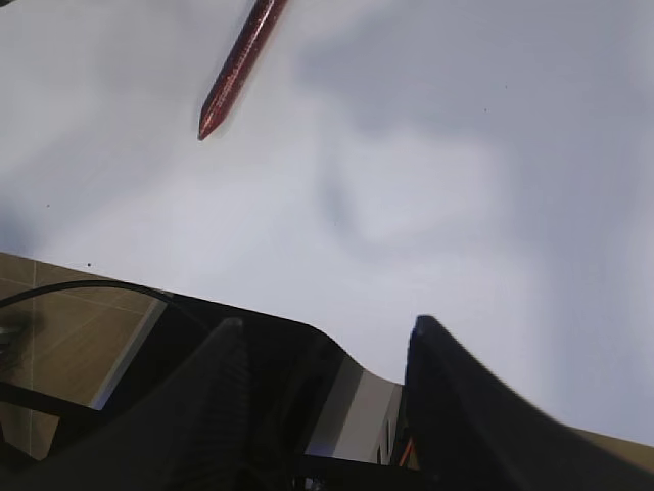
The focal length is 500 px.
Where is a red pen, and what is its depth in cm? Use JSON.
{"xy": [262, 19], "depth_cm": 27.9}
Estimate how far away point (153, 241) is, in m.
0.332
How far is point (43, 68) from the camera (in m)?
0.324
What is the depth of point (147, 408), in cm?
8.1
